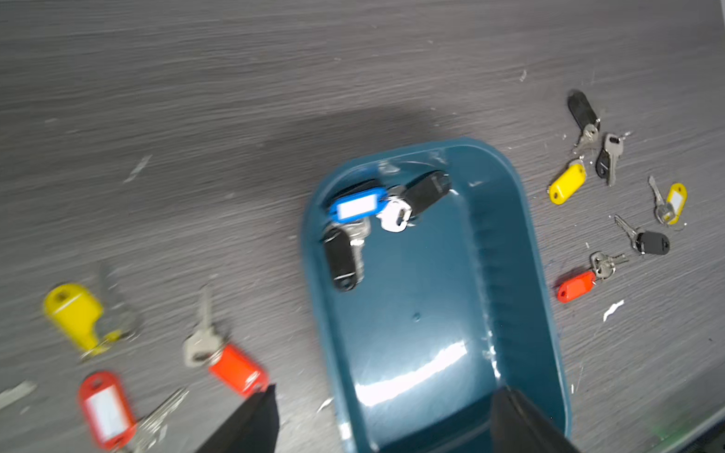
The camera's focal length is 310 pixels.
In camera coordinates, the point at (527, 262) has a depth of 23 cm.
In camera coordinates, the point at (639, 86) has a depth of 35 cm.
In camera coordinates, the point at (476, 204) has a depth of 27 cm.
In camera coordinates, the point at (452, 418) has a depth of 26 cm.
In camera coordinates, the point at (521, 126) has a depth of 30 cm.
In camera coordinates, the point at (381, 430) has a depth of 25 cm.
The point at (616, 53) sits 34 cm from the camera.
